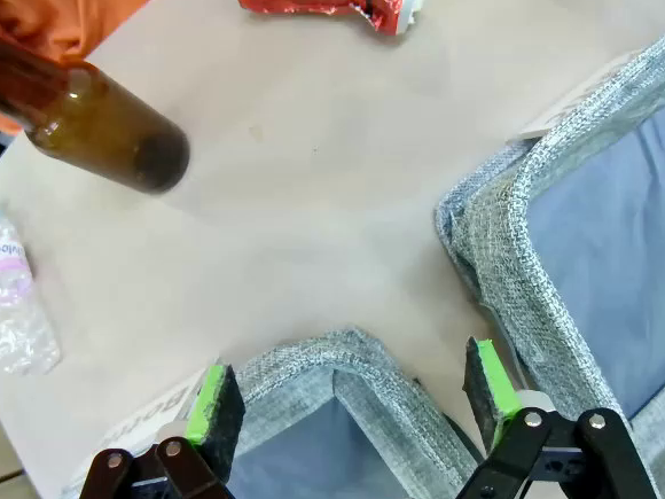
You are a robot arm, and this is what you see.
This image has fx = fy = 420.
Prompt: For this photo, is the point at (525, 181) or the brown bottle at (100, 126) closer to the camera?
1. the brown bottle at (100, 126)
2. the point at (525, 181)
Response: 2

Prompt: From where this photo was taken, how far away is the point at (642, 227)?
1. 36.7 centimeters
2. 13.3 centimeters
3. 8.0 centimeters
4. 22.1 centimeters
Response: 4

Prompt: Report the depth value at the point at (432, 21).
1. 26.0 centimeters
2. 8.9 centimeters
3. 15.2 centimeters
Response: 1

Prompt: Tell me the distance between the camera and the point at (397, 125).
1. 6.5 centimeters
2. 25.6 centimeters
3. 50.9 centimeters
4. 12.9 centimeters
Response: 2

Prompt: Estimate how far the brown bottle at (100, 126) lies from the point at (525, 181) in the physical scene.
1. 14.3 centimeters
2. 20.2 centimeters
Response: 2

